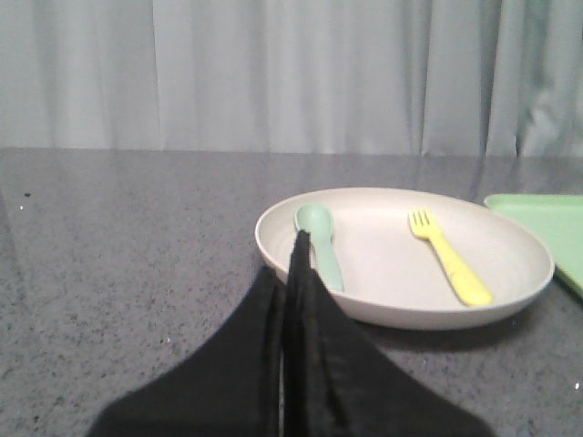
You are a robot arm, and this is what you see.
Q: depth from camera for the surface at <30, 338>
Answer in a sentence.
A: The distance between the lens and the surface at <30, 338> is 27.3 cm.
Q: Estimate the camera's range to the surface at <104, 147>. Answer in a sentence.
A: The surface at <104, 147> appears at a camera distance of 76.1 cm.
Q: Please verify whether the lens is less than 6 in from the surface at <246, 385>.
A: yep
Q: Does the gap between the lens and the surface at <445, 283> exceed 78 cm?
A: nope
